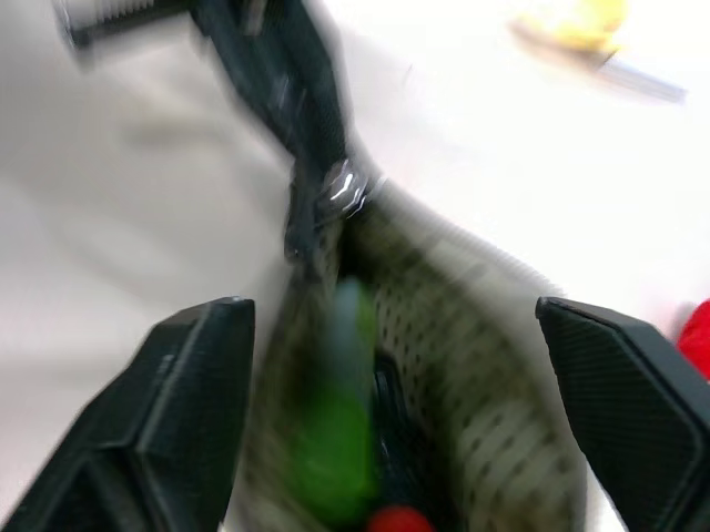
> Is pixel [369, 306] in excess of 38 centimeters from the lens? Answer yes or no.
No.
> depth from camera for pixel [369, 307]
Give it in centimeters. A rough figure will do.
19
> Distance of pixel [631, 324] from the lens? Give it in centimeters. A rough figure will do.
8
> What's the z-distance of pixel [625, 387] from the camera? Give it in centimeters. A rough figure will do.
7
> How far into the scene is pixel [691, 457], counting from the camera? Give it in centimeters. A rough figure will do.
6
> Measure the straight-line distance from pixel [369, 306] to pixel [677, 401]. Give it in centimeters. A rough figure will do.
13
